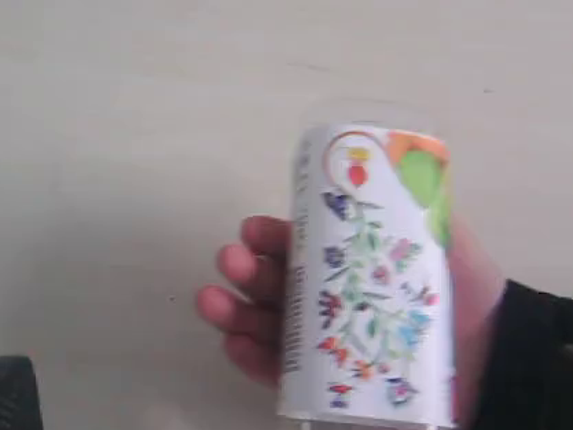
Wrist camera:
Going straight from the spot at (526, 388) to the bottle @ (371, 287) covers three inches.
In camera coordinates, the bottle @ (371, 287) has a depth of nine inches.
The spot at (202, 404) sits fourteen inches from the camera.
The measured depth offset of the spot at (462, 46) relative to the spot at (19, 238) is three inches.
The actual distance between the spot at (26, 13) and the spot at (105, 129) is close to four inches.
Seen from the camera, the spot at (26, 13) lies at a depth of eighteen inches.
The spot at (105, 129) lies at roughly seventeen inches from the camera.
